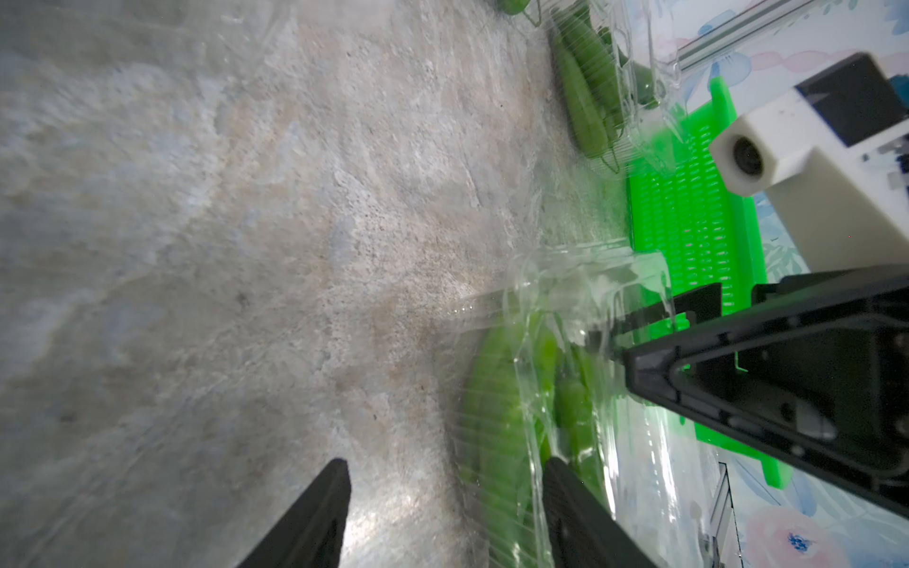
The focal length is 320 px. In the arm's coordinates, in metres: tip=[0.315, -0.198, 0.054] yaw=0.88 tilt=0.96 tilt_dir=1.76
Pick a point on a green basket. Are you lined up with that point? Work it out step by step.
Green basket: at (692, 221)
Spot straight below the gripper: (379, 445)
Offset right in the picture ≈ 0.304 m
Offset up in the picture ≈ 0.157 m
Picture right, in the arm's axes = (cos(yaw), sin(yaw)) = (cos(0.88), sin(0.88)) = (0.637, 0.771)
Picture up, in the arm's axes = (-sin(yaw), cos(yaw)) = (-0.771, 0.637)
Move = offset right × picture right + offset up × picture up = 0.304 × (0.637, 0.771) + 0.157 × (-0.771, 0.637) = (0.073, 0.334) m
New position = tip + move = (0.315, -0.198) + (0.073, 0.334) = (0.388, 0.136) m
Distance to move = √(0.073² + 0.334²) = 0.342 m
Lined up (within 0.02 m)? 0.342 ≥ 0.02, so no
